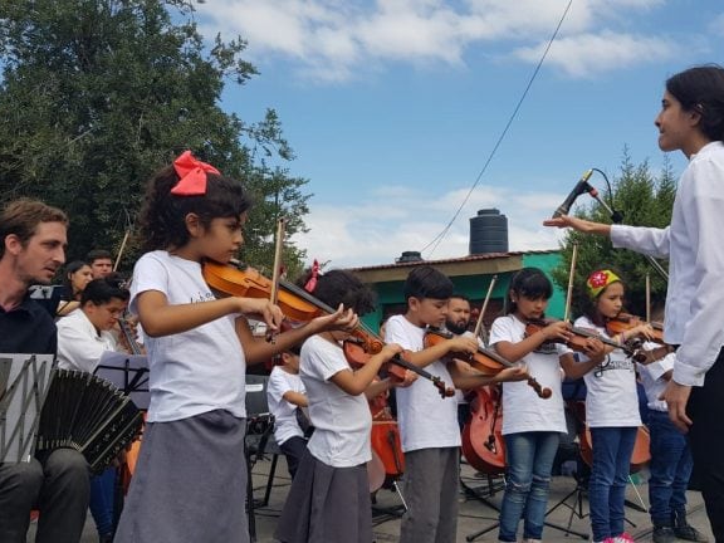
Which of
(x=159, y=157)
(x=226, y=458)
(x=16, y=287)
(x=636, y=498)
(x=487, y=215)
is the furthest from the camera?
(x=487, y=215)

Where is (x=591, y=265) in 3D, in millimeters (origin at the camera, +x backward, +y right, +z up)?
(-15239, 4234, 104)

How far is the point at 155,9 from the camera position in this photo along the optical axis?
14.5 metres

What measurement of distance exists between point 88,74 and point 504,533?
11.6 m

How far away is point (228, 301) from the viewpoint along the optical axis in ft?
8.93

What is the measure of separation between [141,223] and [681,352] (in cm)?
203

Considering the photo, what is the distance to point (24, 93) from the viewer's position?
13811mm

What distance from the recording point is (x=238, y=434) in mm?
3010

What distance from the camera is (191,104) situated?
14145 mm

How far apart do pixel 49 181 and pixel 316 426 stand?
10.9m

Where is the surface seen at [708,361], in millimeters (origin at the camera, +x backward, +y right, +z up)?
(-2574, 1085, -282)

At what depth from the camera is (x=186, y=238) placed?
309 centimetres

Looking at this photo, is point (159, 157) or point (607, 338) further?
point (159, 157)

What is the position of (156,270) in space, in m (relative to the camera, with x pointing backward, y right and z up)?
(-2.94, -0.72, 0.00)

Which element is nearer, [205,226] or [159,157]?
[205,226]

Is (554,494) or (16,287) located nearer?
(16,287)

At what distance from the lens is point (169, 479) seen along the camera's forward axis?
282 cm

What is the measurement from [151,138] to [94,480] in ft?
31.1

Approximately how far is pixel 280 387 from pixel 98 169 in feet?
29.7

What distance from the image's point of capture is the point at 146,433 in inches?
115

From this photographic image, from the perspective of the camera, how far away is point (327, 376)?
406 centimetres

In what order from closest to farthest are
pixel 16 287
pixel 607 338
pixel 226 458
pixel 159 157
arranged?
pixel 226 458, pixel 16 287, pixel 607 338, pixel 159 157

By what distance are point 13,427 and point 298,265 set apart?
1202 cm
